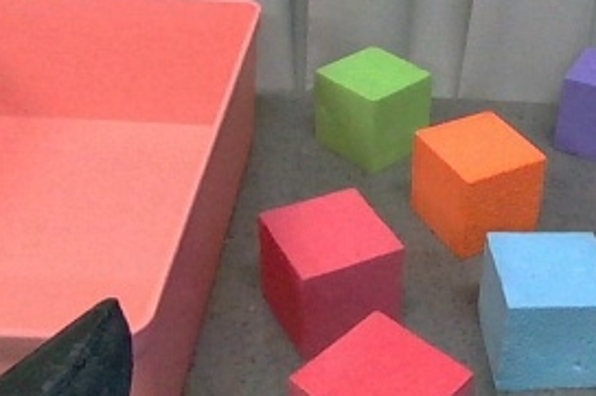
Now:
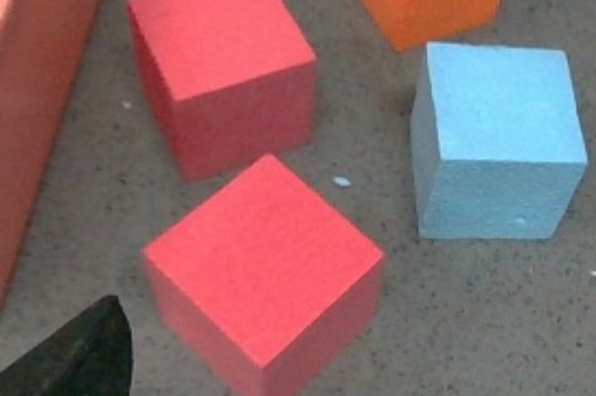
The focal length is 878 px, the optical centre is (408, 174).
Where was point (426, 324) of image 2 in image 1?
out of view
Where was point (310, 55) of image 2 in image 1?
[399, 246]
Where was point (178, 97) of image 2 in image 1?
[303, 277]
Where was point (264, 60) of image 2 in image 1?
[365, 251]
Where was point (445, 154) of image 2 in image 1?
[512, 304]
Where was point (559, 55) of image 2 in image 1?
[591, 236]
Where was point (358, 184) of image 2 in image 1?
hidden
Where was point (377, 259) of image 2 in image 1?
[469, 379]
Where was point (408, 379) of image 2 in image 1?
out of view
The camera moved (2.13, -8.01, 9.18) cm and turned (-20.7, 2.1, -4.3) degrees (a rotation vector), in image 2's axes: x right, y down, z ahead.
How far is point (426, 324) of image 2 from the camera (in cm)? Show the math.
Same point in image 1: out of view, so can't triangulate
Estimated depth ≈ 35.4 cm
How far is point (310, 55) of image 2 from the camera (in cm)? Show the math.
Same point in image 1: (399, 246)
Lens distortion: small
Corrected for the turn = (399, 246) rotated by (20.7, -2.1, 4.3) degrees = (372, -80)
Shift in y = -80 - 55 = -135 px
Pixels from centre = -80 - 174 = -254 px
Depth = (focal length · move down - pixels from centre · move ahead) / shift = (878 · (-8.01) - (-254) · 9.18) / (-135) = (-7032.78 - (-2331.72)) / (-135) = -4701.06 / (-135) = 34.8 cm
